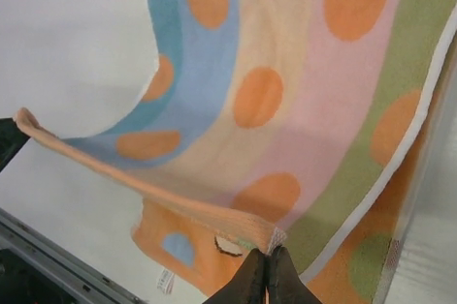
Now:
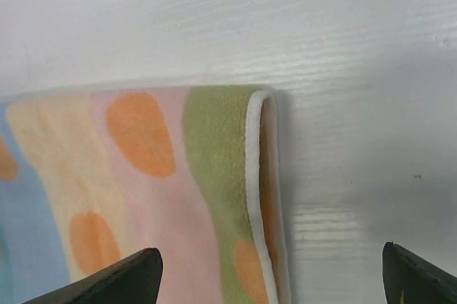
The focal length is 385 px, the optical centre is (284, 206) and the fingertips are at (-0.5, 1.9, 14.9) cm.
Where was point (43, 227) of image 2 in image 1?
[221, 73]
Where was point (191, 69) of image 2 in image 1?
out of view
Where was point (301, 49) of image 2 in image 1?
out of view
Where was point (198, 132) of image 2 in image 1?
out of view
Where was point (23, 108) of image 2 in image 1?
out of view
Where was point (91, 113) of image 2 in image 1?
out of view
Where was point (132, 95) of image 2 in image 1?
out of view
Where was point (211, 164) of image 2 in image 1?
[417, 15]
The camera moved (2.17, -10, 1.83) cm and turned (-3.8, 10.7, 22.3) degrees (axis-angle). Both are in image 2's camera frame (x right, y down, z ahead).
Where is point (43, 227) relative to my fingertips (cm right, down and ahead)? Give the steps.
Same point in image 1: (221, 73)
Lens distortion: small
With the camera's turn undone = (221, 73) rotated by (3.8, -10.7, -22.3) degrees = (87, 87)
Parallax in y = 87 - 227 = -140 px
Pixels from centre = 87 - 206 = -119 px
Depth = (focal length * move down - pixels from centre * move ahead) / parallax = (385 * (-10) - (-119) * 1.83) / (-140) = (-3850 - (-217.77)) / (-140) = -3632.23 / (-140) = 25.9 cm
Right of the camera ≈ -16.4 cm
Down from the camera ≈ 1.4 cm
Offset = (right, down, depth) - fingertips = (-16.4, 1.4, 25.9) - (-0.5, 1.9, 14.9) = (-15.9, -0.5, 11.0) cm
Would closing now pinch that exact spot? no
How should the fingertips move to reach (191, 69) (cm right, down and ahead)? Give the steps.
Same point in image 1: out of view, so can't triangulate
Estimated depth ≈ 18.6 cm
Right of the camera = (x - centre x) * depth / focal length = (191 - 284) * 18.6 / 385 = -4.5 cm
Down from the camera = (y - centre y) * depth / focal length = (69 - 206) * 18.6 / 385 = -6.6 cm
Offset = (right, down, depth) - fingertips = (-4.5, -6.6, 18.6) - (-0.5, 1.9, 14.9) = (-4.0, -8.5, 3.7) cm
Would closing now pinch that exact spot? no
